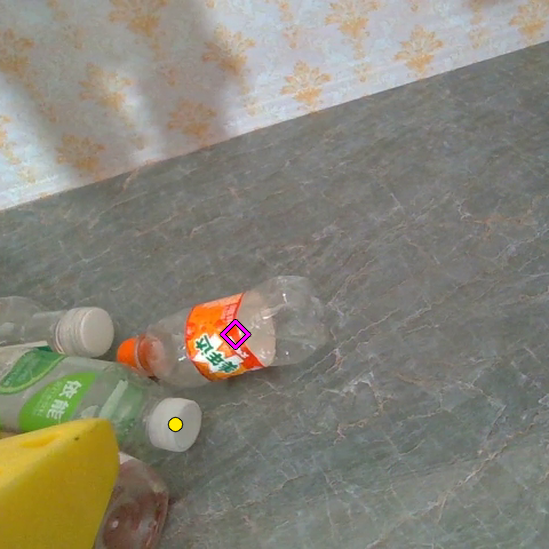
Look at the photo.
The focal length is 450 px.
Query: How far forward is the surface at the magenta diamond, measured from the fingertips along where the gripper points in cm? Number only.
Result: 17
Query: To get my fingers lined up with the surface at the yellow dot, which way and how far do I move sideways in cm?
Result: left 10
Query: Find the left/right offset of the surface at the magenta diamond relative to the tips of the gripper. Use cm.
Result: left 7
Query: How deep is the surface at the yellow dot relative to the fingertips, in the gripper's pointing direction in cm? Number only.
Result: 14
